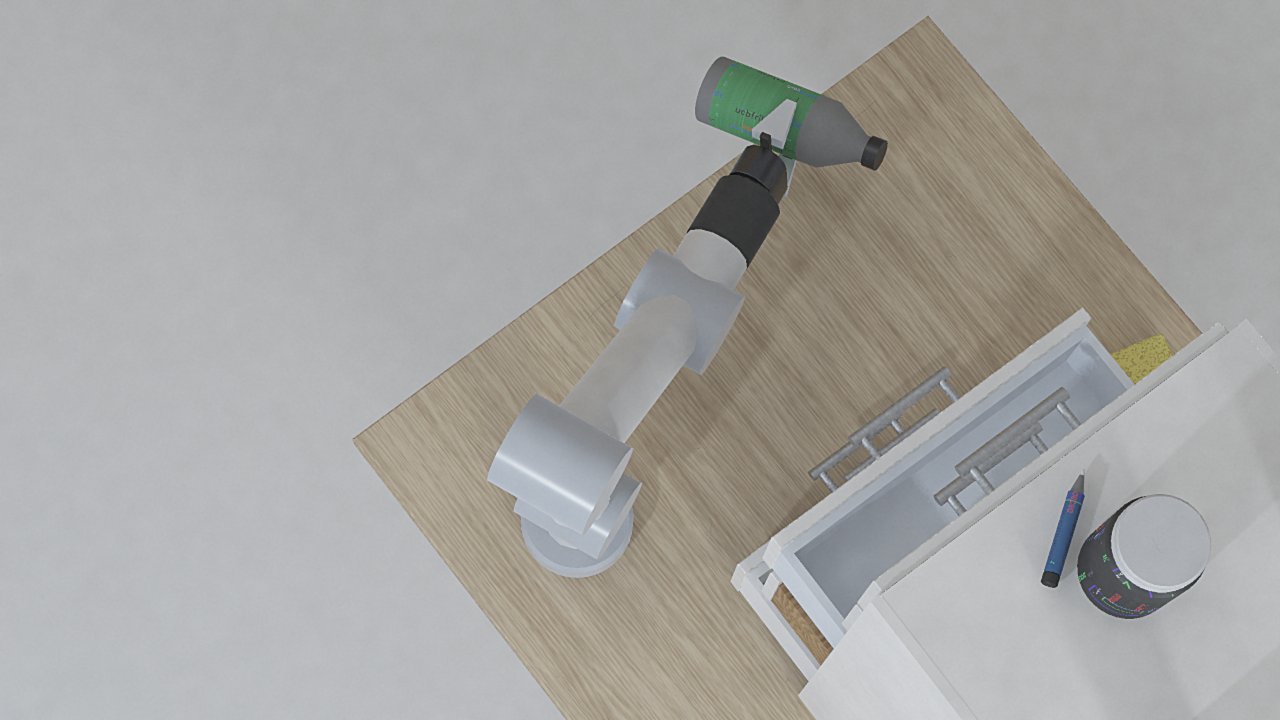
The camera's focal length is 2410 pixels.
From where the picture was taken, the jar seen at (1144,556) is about 1.7 m away.
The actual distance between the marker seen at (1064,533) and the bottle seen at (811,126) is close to 0.6 m.
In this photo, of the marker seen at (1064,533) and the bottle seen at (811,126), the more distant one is the bottle.
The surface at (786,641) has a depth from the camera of 2.3 m.
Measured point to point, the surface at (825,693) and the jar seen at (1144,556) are 0.6 m apart.
